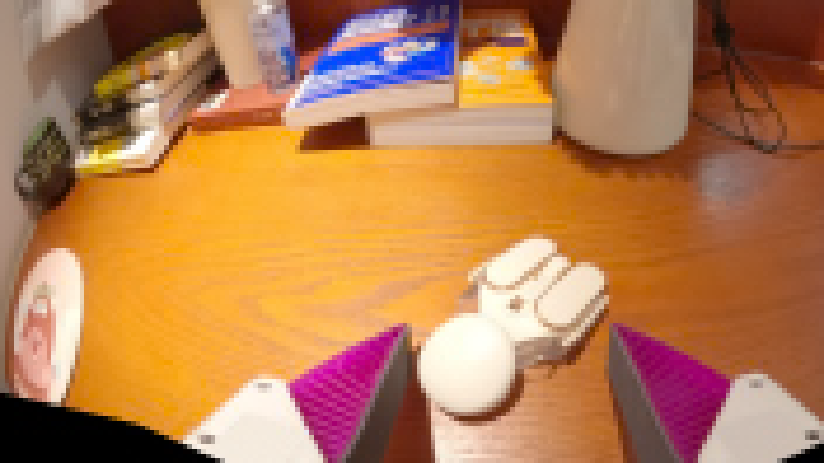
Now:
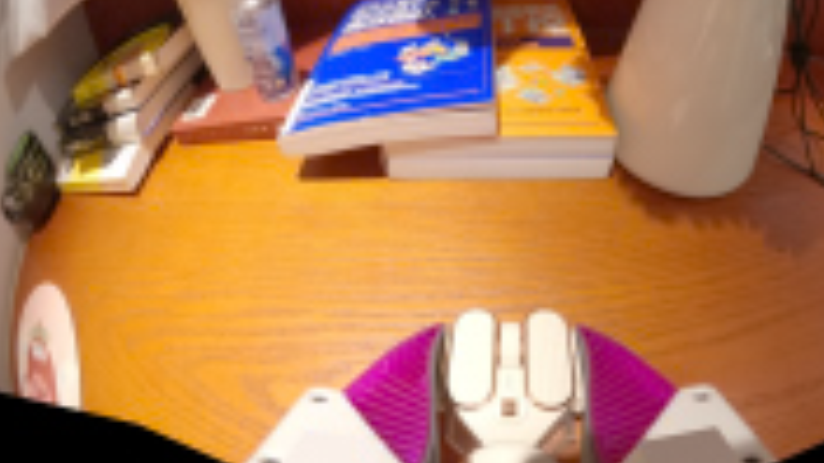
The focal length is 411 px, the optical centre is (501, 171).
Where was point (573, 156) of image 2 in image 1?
[520, 123]
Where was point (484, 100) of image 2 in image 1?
[445, 76]
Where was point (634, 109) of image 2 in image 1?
[569, 83]
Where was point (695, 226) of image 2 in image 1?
[627, 177]
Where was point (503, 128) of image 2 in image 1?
[461, 100]
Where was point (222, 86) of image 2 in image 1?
[234, 84]
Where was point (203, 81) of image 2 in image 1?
[217, 82]
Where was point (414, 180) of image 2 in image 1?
[392, 147]
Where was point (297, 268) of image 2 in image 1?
[292, 213]
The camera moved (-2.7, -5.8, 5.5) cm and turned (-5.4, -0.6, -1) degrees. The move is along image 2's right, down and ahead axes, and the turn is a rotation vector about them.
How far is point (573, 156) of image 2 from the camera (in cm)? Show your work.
Match in image 1: (520, 123)
Lens distortion: small
Corrected for the turn = (520, 123) rotated by (5.4, 0.6, 1) degrees = (526, 84)
Shift in y = 84 - 156 = -72 px
Pixels from centre = 84 - 171 = -87 px
Depth = (focal length * move down - pixels from centre * move ahead) / shift = (411 * (-5.8) - (-87) * 5.5) / (-72) = (-2383.8 - (-478.5)) / (-72) = -1905.3 / (-72) = 26.5 cm
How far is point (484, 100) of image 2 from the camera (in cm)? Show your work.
Match in image 1: (445, 76)
Lens distortion: small
Corrected for the turn = (445, 76) rotated by (5.4, 0.6, 1) degrees = (450, 33)
Shift in y = 33 - 100 = -67 px
Pixels from centre = 33 - 171 = -138 px
Depth = (focal length * move down - pixels from centre * move ahead) / shift = (411 * (-5.8) - (-138) * 5.5) / (-67) = (-2383.8 - (-759)) / (-67) = -1624.8 / (-67) = 24.3 cm
